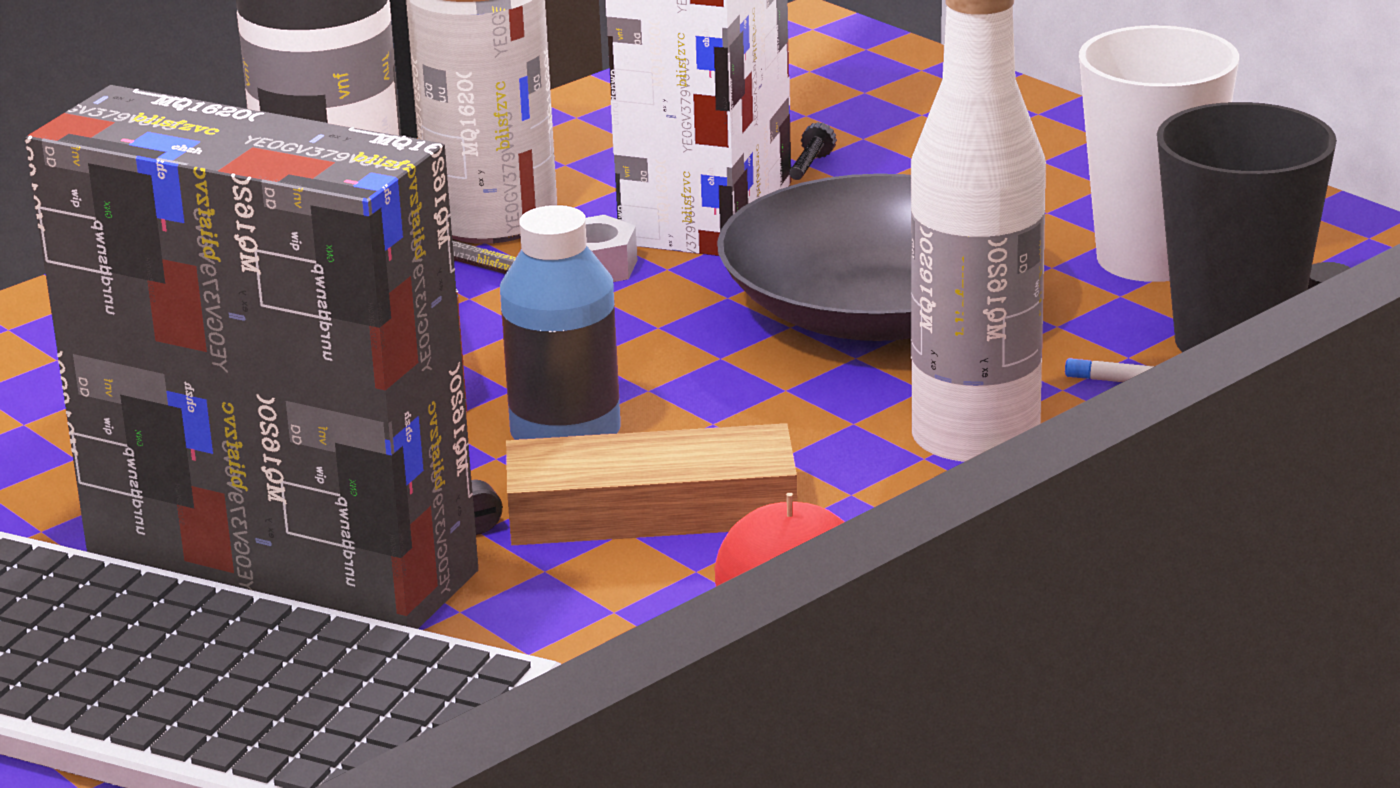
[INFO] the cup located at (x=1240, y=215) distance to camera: 1.5 m.
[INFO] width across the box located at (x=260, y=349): 0.2 m.
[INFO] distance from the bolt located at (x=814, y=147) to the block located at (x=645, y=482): 0.4 m.
